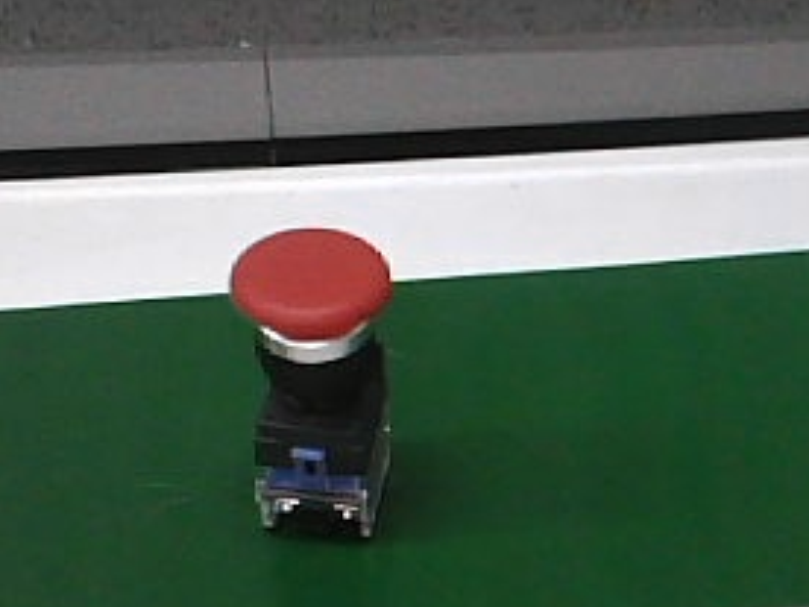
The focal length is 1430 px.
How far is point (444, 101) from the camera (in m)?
0.616
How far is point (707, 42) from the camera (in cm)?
61.2
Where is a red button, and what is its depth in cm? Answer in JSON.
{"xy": [306, 282], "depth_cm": 33.3}
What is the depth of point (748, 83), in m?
0.631
